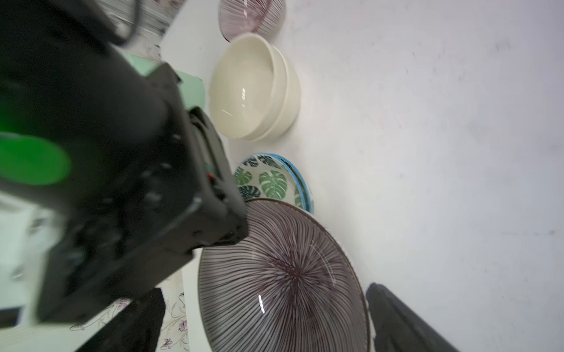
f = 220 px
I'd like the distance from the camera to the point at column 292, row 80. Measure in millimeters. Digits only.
255
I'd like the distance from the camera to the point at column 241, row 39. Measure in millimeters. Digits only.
250
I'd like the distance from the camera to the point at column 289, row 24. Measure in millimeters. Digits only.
317
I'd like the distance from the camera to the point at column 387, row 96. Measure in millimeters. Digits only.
241
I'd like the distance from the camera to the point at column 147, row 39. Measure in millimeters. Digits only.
611
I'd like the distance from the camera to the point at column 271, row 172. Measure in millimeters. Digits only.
298
